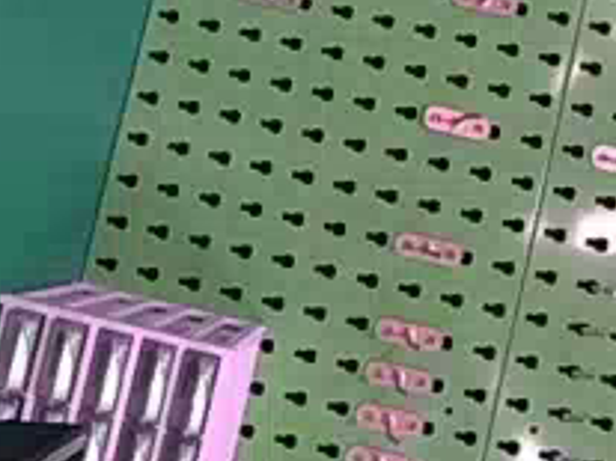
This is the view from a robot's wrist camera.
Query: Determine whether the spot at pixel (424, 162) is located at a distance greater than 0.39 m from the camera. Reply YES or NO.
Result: YES
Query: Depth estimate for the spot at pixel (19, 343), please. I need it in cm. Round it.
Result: 63 cm
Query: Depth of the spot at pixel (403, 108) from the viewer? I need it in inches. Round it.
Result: 30 in
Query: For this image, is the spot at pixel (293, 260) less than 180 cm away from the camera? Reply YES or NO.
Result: YES
